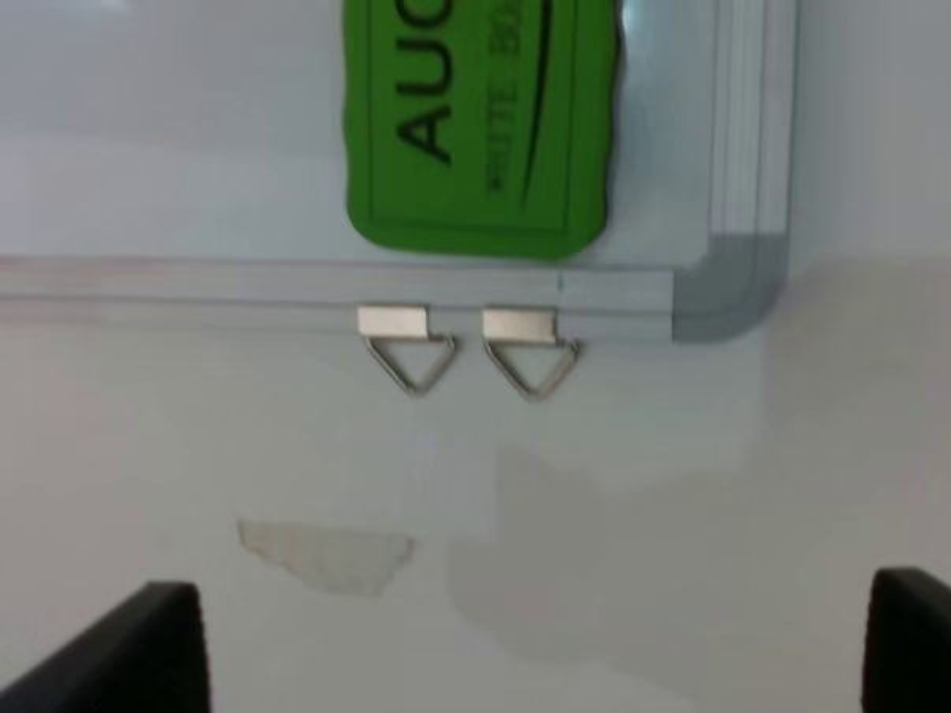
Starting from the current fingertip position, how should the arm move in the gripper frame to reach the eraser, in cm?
left: 0.5 cm, then up: 4.5 cm, then forward: 13.5 cm

